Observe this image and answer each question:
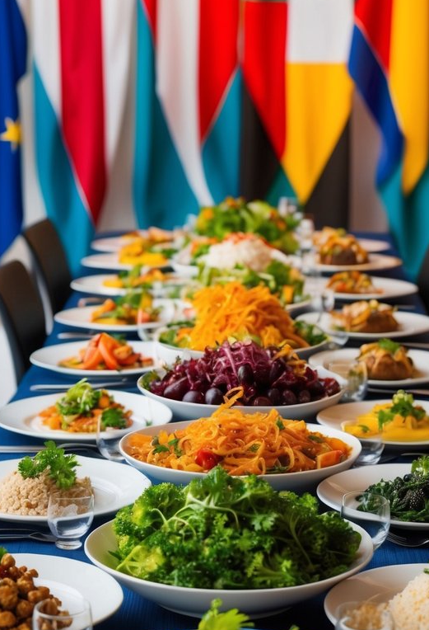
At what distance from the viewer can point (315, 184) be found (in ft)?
20.2

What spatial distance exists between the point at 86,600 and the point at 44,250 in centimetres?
317

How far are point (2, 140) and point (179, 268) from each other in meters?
2.65

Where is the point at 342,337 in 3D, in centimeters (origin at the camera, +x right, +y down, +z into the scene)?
(31, 6, 282)

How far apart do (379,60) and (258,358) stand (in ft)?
13.2

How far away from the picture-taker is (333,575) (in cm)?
150

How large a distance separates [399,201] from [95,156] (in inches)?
63.3

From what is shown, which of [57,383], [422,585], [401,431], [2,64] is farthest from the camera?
[2,64]

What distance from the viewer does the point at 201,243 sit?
3925mm

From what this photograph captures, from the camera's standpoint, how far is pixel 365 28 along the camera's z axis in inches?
234

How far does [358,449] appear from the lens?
78.2 inches

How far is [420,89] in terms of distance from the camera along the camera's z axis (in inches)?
232

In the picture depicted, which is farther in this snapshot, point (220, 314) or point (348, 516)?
point (220, 314)

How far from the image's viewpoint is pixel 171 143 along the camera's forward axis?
6.19m

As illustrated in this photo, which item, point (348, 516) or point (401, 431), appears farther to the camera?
point (401, 431)

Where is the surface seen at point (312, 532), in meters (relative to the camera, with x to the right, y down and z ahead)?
(0.13, 0.29, 1.52)

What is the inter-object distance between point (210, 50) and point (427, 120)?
1183 millimetres

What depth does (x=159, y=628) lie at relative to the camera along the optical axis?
149cm

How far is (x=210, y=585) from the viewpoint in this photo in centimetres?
145

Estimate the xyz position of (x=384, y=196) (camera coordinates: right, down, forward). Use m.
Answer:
(0.89, -0.62, 6.06)

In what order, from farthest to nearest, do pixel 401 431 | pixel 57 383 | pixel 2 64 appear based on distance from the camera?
pixel 2 64 > pixel 57 383 > pixel 401 431

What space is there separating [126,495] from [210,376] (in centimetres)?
45

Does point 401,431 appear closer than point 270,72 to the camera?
Yes
